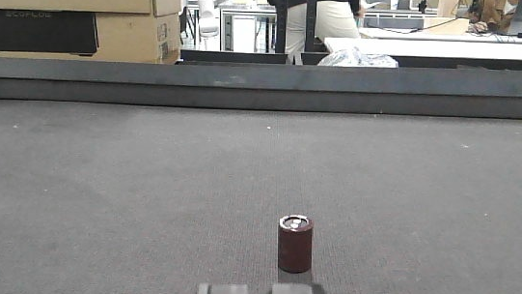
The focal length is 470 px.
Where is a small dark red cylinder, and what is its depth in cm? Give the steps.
Pixel: (295, 243)
Edges: (295, 215), (295, 273)
Apparent size = 273 - 215 = 58 px
Real size ≈ 4.9 cm
Depth = focal length · real size / apparent size = 470 · 4.9 / 58 = 39.7 cm
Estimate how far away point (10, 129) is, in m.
0.749
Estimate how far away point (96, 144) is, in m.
0.693
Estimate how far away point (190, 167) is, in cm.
61.9
